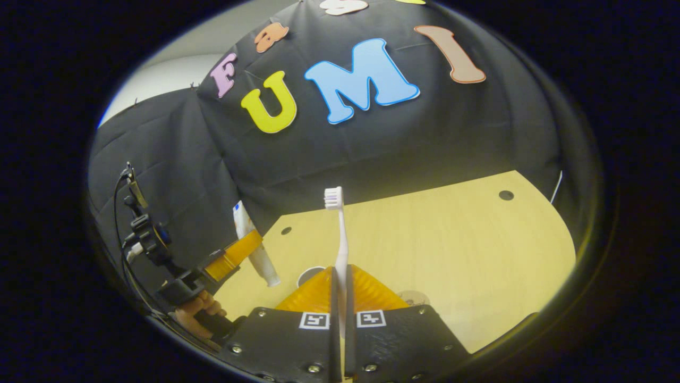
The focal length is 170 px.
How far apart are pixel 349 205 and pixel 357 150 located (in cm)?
26.6

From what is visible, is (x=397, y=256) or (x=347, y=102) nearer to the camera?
(x=397, y=256)

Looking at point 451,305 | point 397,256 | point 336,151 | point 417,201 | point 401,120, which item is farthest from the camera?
point 336,151

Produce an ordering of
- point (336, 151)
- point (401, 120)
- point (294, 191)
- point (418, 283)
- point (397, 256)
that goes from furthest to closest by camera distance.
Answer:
1. point (294, 191)
2. point (336, 151)
3. point (401, 120)
4. point (397, 256)
5. point (418, 283)

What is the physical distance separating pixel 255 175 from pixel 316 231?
0.561 meters

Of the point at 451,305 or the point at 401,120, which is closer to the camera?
the point at 451,305

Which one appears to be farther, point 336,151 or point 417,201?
point 336,151

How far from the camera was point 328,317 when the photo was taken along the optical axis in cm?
6.4

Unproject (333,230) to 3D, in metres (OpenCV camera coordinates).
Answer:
(-0.021, 0.137, 0.595)

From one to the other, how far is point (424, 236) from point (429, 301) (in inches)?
8.24

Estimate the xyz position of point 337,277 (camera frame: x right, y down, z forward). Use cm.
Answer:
(-0.2, 7.6, 12.7)

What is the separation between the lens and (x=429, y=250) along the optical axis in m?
0.358

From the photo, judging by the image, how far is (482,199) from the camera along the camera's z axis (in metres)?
0.396

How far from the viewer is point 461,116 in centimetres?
38.0

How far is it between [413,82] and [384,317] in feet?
1.970

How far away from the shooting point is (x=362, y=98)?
492mm

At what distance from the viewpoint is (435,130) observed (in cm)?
45.6

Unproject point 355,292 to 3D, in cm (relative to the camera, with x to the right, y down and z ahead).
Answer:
(1.0, 7.1, 9.5)

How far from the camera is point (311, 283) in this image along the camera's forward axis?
10.9 cm

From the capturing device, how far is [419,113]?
0.443 metres

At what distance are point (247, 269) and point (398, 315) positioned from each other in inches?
26.53

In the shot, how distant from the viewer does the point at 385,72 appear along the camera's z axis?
39.1cm

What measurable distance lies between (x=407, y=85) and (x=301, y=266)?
72.0 centimetres
